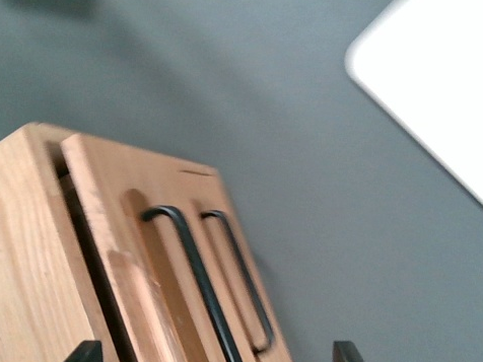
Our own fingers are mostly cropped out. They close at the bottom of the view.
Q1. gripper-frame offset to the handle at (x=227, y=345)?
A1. 0.1 inches to the right, 2.1 inches down and 4.4 inches forward

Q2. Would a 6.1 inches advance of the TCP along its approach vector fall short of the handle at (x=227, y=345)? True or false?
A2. false

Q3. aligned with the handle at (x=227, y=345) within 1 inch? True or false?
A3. false

